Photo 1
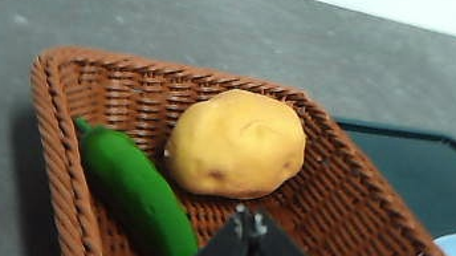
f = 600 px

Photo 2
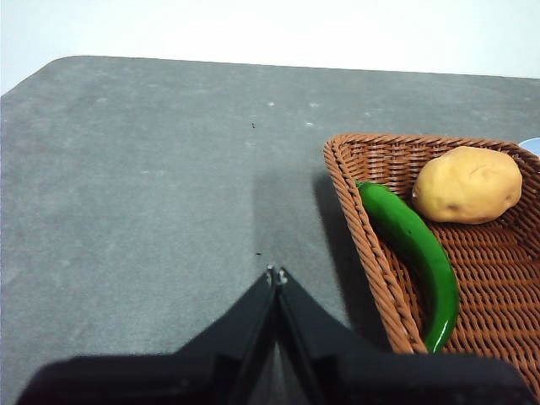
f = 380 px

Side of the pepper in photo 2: right.
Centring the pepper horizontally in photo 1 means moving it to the right.
